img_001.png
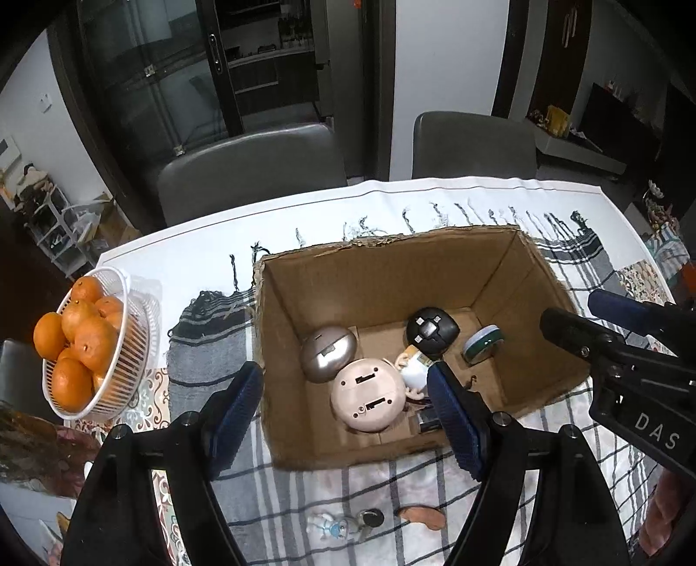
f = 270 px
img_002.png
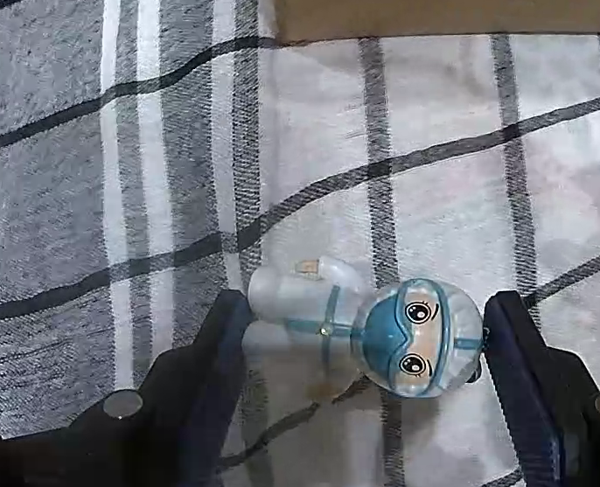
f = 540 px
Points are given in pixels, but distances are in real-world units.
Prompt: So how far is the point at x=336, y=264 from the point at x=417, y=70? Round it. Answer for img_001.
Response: 123 centimetres

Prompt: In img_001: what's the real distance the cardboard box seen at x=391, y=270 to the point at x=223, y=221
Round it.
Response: 35 centimetres

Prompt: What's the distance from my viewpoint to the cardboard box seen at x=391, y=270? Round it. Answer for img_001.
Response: 22 centimetres

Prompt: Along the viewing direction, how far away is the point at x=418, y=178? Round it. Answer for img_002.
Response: 17 centimetres

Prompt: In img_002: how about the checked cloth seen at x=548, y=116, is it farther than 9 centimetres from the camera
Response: yes

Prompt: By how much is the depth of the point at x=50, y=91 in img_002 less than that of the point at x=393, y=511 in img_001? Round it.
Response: 3 centimetres

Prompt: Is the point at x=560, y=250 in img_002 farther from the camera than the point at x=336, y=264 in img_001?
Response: no

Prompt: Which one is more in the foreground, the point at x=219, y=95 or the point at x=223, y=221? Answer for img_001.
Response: the point at x=223, y=221

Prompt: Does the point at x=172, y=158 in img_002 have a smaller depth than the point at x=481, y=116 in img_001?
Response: yes

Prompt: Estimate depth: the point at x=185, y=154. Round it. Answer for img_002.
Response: 17 centimetres

